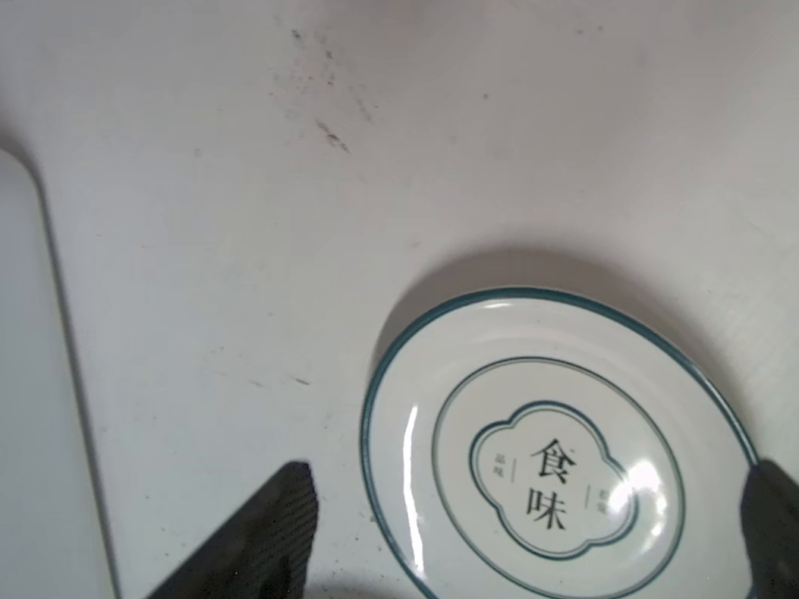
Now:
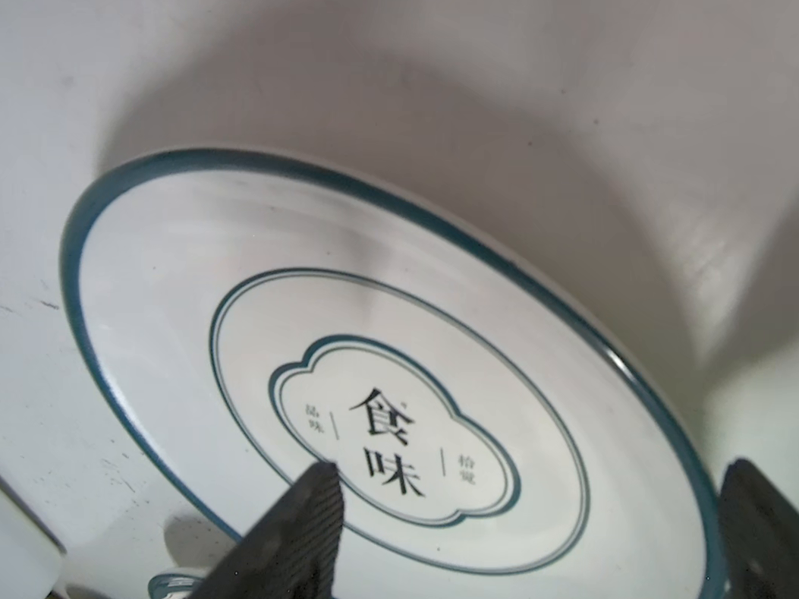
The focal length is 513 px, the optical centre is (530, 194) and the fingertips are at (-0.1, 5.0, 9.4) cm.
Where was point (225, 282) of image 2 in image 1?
[467, 371]
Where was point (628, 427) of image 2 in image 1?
[724, 458]
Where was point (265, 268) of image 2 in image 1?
[497, 359]
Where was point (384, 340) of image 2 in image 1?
[573, 402]
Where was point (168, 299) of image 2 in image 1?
[424, 388]
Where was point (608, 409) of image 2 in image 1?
[709, 444]
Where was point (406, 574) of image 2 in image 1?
out of view
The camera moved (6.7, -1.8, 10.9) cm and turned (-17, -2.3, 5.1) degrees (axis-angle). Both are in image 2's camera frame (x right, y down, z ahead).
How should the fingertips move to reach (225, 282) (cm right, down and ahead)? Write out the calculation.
Same point in image 1: (467, 371)
Lens distortion: small
Corrected for the turn = (467, 371) rotated by (17, 2.3, -5.1) degrees = (499, 216)
Parallax in x = 499 - 225 = 274 px
Pixels from centre = 499 - 530 = -31 px
Depth = (focal length × move right - pixels from centre × move ahead) / parallax = (513 × 6.7 - (-31) × 10.9) / 274 = (3437.1 - (-337.9)) / 274 = 3775 / 274 = 13.8 cm
Right of the camera ≈ -8.2 cm
Down from the camera ≈ 2.2 cm
Offset = (right, down, depth) - fingertips = (-8.2, 2.2, 13.8) - (-0.1, 5.0, 9.4) = (-8.1, -2.8, 4.4) cm
Is that point where the fingertips would close? no
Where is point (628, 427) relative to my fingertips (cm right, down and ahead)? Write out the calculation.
Same point in image 1: (724, 458)
Lens distortion: small, but non-square pixels can throw off triangulation
Estimated depth ≈ 10.5 cm
Right of the camera ≈ 2.0 cm
Down from the camera ≈ 4.5 cm
Offset = (right, down, depth) - fingertips = (2.0, 4.5, 10.5) - (-0.1, 5.0, 9.4) = (2.1, -0.5, 1.1) cm
Is that point where the fingertips would close? maybe
